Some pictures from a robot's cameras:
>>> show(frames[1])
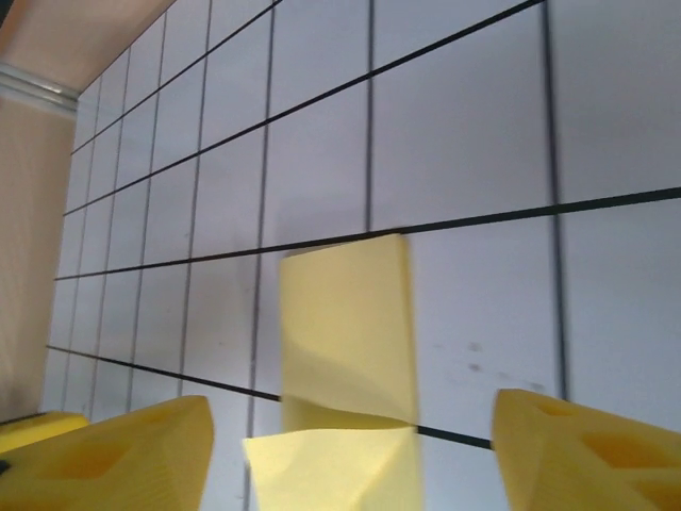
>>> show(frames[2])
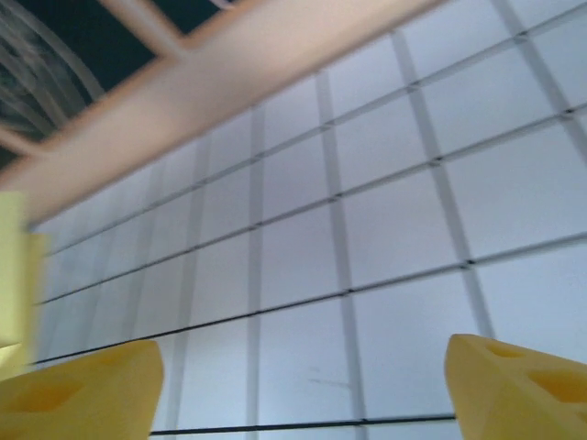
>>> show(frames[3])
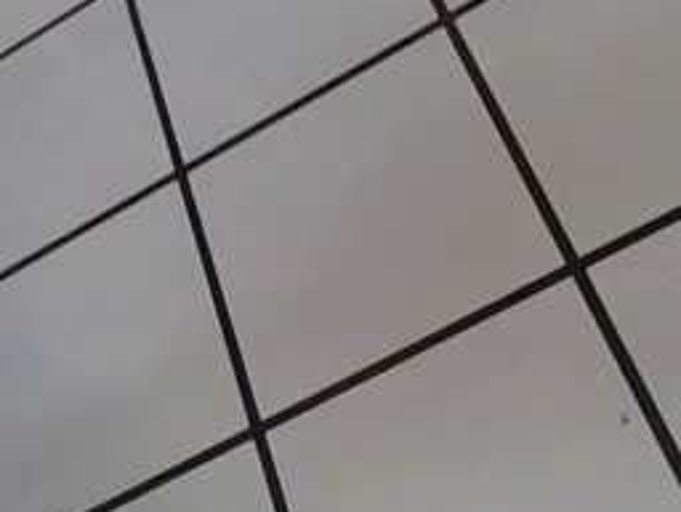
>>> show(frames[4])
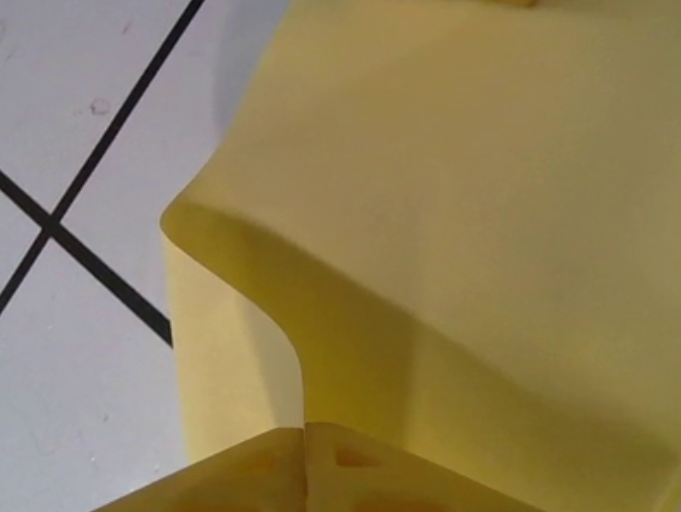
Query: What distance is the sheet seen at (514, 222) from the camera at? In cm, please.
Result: 11.6 centimetres
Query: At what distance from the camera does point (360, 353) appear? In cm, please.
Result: 12.1 centimetres
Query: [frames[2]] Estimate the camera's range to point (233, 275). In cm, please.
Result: 39.6 centimetres
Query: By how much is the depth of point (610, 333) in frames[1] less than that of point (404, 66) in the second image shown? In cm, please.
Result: 23.4 centimetres
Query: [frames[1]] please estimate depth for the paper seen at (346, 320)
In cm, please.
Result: 24.3 centimetres
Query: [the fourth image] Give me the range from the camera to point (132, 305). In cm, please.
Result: 14.2 centimetres
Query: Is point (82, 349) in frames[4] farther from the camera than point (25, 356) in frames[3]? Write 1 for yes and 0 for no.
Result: 0
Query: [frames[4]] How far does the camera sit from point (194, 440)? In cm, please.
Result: 13.0 centimetres
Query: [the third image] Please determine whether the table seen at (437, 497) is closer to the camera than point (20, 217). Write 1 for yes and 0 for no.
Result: 1
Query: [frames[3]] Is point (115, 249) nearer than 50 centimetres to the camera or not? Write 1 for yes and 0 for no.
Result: 1
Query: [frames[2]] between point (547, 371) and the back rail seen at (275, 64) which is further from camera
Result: The back rail seen at (275, 64)
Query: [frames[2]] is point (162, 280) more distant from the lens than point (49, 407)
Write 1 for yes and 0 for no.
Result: 1
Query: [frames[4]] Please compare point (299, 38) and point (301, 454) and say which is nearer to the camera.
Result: Point (301, 454)
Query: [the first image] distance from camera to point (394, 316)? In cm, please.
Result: 22.2 centimetres
